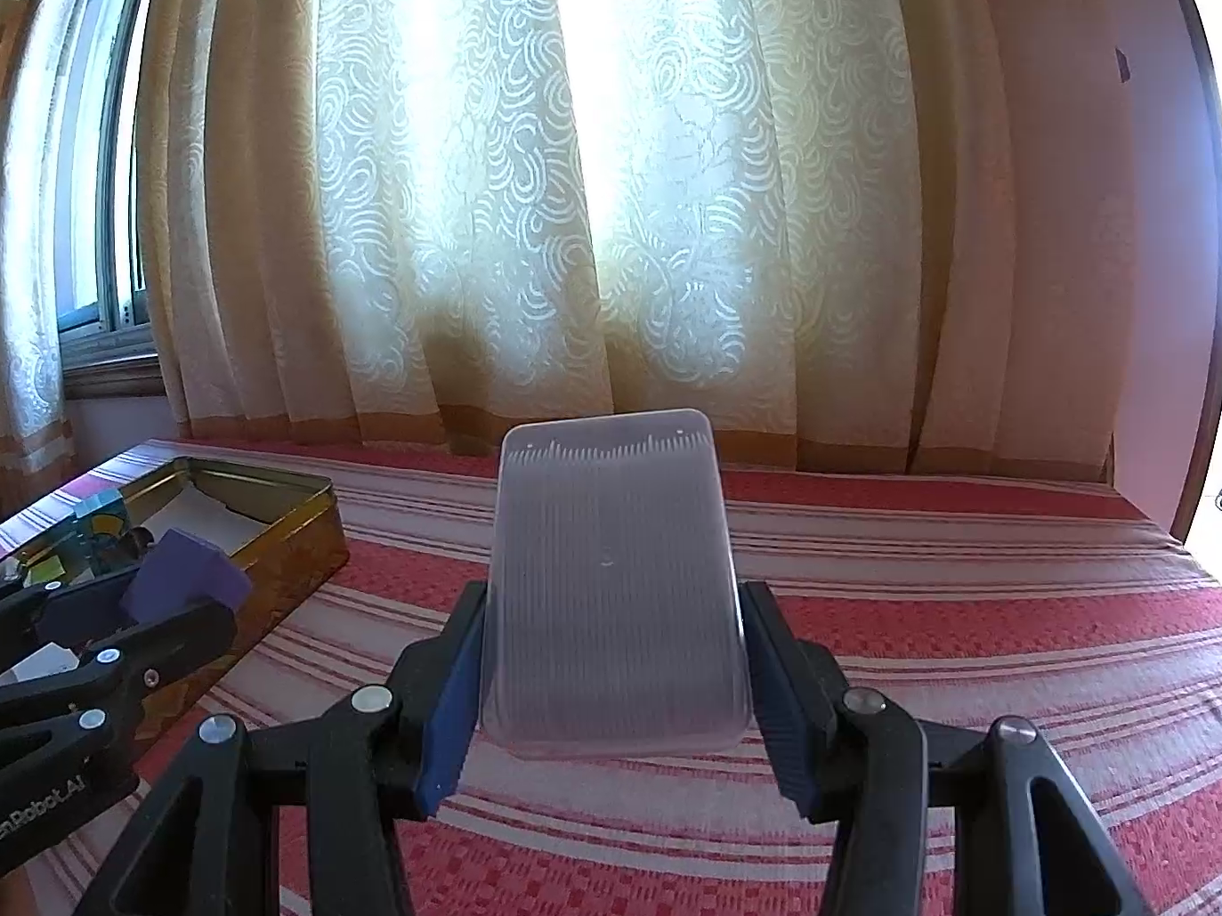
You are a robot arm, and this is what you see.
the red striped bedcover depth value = 26.5 centimeters
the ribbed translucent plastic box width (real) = 5.0 centimeters
